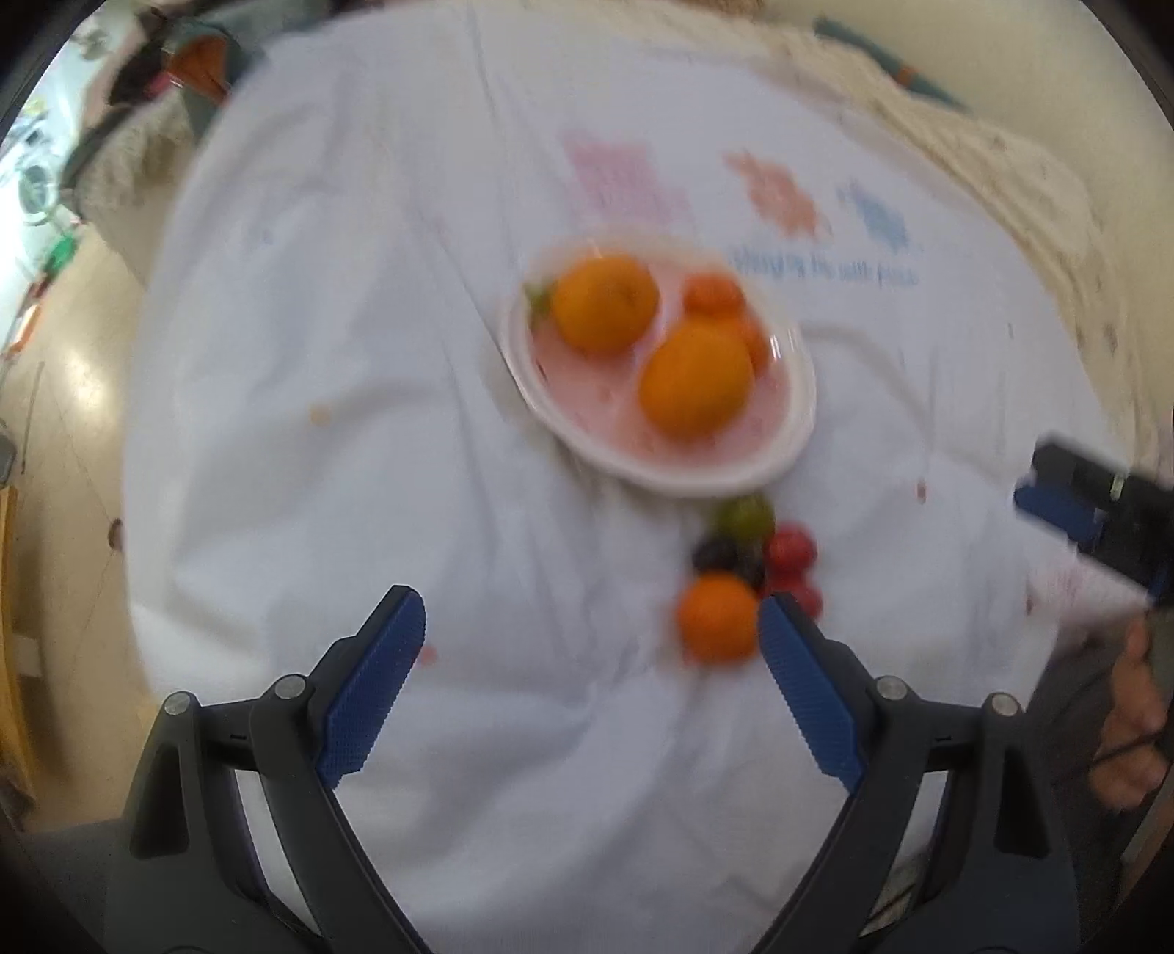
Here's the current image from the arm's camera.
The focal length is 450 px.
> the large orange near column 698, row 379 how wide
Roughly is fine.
Approximately 2in.
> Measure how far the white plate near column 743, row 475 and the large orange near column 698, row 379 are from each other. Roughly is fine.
Approximately 2in.
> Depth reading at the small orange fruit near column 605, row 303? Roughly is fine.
Approximately 9in.
